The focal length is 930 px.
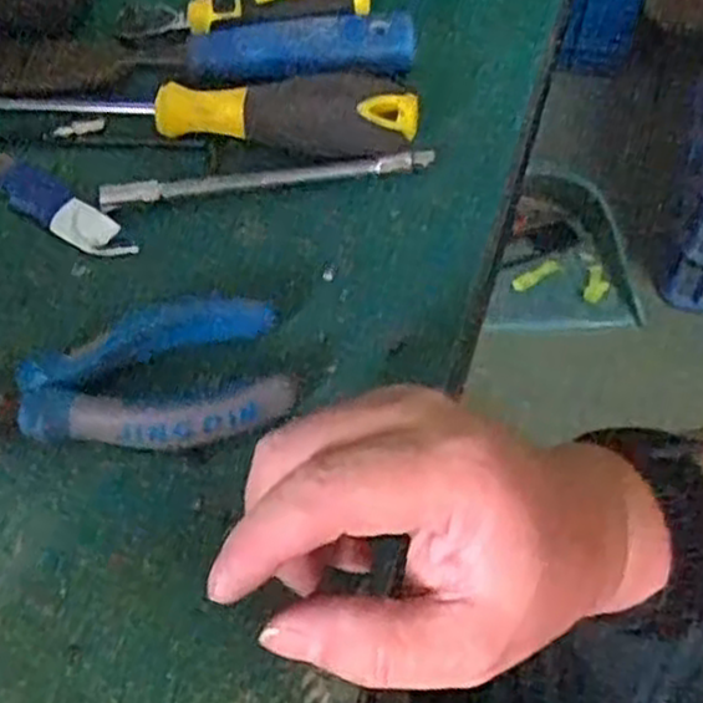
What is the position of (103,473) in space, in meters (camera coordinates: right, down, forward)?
(-0.084, 0.041, 0.310)

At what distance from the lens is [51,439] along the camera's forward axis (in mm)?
310

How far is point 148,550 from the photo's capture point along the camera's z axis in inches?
11.76

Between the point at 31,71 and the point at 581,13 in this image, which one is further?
the point at 581,13

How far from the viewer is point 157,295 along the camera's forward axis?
0.349 metres

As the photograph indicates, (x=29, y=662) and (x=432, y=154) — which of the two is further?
(x=432, y=154)

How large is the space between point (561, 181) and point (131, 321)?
1.156 metres

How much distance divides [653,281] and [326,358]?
1141 mm

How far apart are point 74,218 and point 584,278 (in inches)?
45.76

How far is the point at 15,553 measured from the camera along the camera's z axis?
0.974 ft

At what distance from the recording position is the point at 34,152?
40.1 cm

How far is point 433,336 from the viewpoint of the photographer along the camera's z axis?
0.349 metres

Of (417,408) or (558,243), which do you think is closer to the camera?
(417,408)

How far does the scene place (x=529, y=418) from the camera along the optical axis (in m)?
1.235

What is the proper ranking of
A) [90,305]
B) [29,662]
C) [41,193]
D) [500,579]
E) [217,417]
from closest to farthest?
1. [500,579]
2. [29,662]
3. [217,417]
4. [90,305]
5. [41,193]

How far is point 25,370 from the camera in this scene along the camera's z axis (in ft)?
1.044

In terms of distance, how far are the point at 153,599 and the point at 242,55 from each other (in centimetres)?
25.2

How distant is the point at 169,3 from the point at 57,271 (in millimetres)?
166

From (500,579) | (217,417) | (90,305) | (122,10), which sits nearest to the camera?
(500,579)

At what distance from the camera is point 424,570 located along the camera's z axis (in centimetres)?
25.6

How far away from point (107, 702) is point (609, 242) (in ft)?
4.186

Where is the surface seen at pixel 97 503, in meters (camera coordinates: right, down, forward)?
(-0.084, 0.050, 0.305)

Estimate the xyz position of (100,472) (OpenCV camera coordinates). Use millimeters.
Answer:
(-85, 41, 310)
